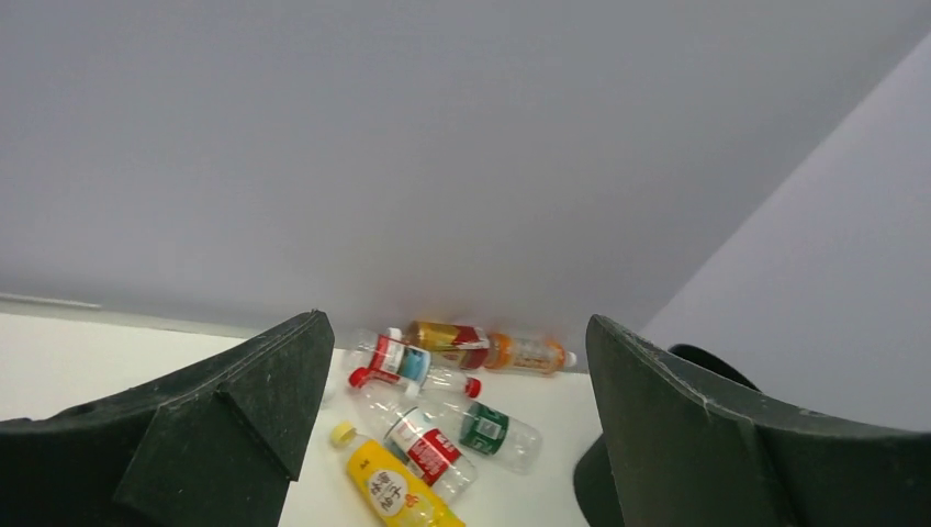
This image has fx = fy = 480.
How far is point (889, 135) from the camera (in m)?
0.765
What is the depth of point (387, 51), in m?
0.524
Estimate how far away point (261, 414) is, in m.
0.102
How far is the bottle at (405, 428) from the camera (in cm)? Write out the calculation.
True size ≈ 20.8 cm
Endpoints: (362, 385), (465, 488)
Apparent size = √((465 - 362)² + (488 - 385)²) = 146 px
Distance from the camera = focal length × true size / apparent size = 480 × 20.8 / 146 = 68.4 cm
